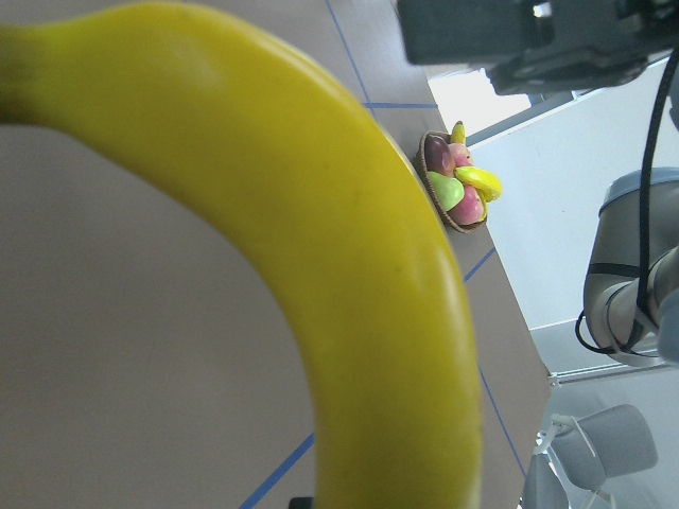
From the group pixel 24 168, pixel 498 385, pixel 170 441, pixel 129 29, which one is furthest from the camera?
pixel 498 385

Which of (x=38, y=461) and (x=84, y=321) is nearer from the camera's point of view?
(x=38, y=461)

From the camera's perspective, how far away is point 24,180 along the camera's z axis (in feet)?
1.255

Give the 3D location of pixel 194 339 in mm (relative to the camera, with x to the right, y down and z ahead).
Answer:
(-136, 79, 464)

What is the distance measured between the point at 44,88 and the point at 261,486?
1.466 feet

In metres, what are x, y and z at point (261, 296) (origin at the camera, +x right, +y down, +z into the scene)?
(-0.088, 0.045, 0.552)

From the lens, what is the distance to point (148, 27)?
4.26 inches

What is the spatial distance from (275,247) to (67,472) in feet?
1.084

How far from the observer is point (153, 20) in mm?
108

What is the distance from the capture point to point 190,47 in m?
0.108

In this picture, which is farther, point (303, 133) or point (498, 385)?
point (498, 385)

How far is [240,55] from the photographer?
0.360 ft

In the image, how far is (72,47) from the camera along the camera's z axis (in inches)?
4.32

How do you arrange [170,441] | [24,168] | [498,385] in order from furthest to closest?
1. [498,385]
2. [170,441]
3. [24,168]

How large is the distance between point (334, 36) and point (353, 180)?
88.7 cm

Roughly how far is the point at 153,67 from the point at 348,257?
0.195ft

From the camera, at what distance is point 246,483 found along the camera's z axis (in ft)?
1.516

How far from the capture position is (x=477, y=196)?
3.378ft

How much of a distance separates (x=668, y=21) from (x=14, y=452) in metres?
0.439

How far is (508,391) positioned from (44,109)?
109.9 cm

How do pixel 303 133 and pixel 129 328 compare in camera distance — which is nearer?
pixel 303 133

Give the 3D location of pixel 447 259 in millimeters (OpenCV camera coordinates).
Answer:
(26, 1, 120)

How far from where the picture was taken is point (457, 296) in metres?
0.120
